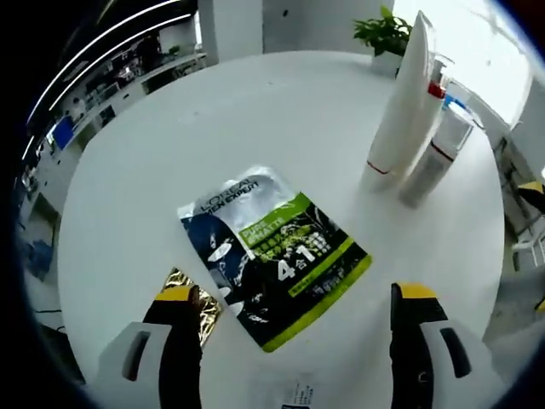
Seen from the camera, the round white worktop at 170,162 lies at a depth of 21 cm.
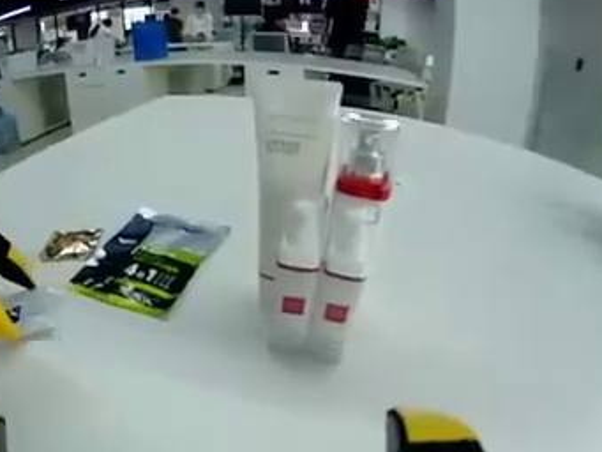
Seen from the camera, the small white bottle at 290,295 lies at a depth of 24 cm.
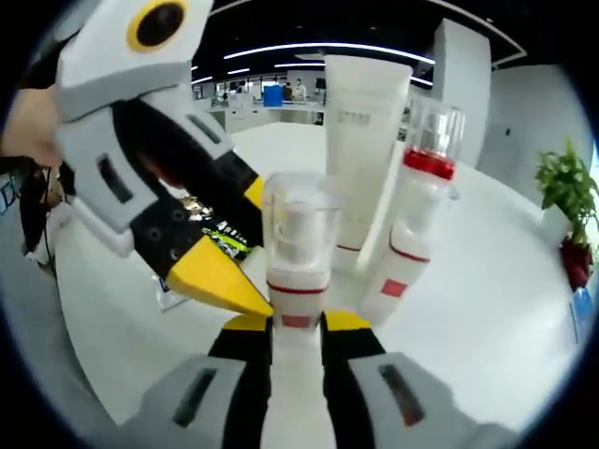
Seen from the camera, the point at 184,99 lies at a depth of 8 cm.
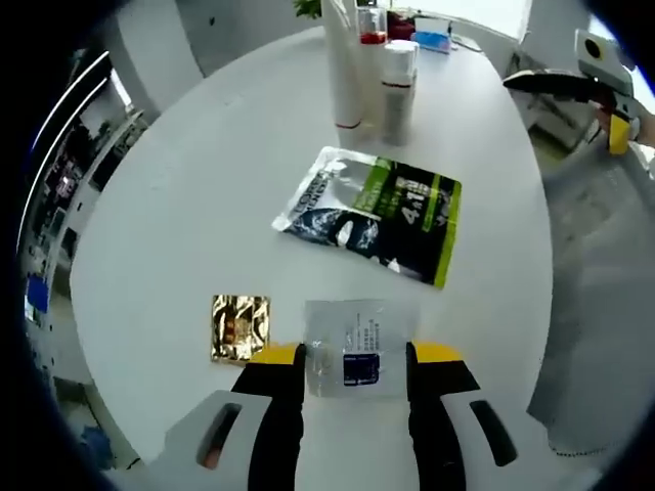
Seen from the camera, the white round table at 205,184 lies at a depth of 24 cm.
